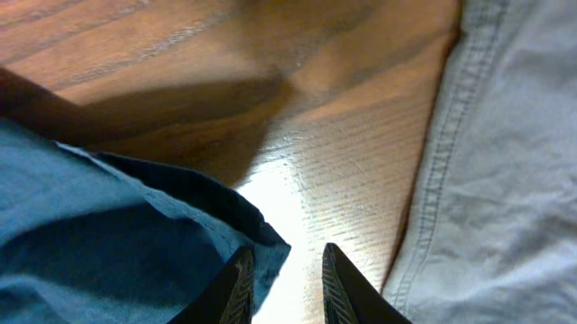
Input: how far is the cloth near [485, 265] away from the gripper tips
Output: 0.152 m.
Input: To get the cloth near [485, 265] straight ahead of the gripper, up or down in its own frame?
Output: Down.
